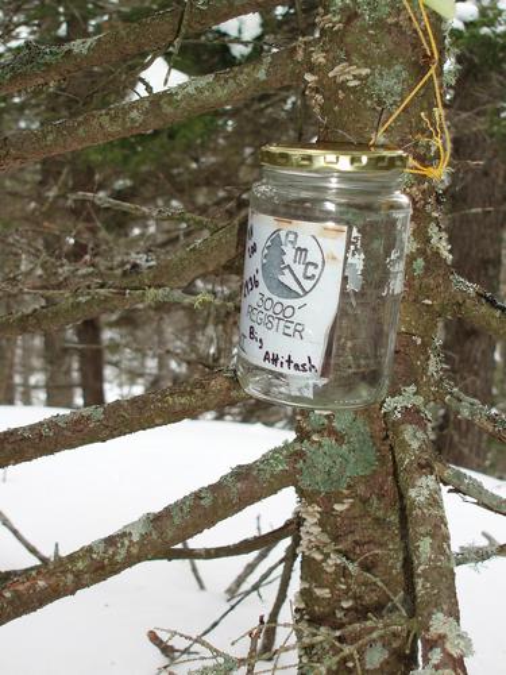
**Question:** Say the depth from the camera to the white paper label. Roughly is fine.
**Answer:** 0.65m

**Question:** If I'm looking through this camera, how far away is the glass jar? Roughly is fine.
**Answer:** 0.64m

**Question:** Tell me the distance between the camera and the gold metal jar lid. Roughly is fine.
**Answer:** 0.61m

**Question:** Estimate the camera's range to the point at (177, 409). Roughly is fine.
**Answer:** 0.74m

